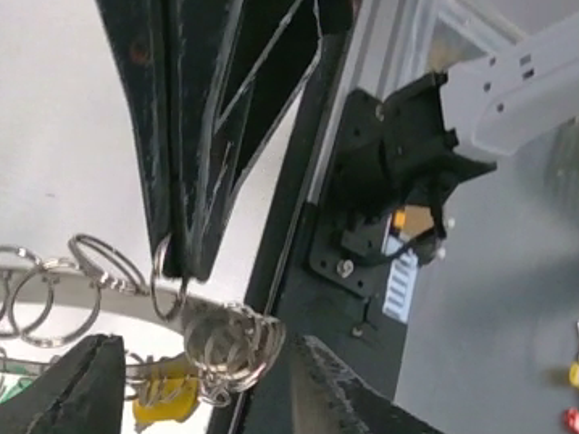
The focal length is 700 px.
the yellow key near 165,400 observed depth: 201 millimetres
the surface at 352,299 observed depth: 610 millimetres
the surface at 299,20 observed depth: 194 millimetres
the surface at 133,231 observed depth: 514 millimetres
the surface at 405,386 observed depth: 619 millimetres
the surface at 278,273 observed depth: 583 millimetres
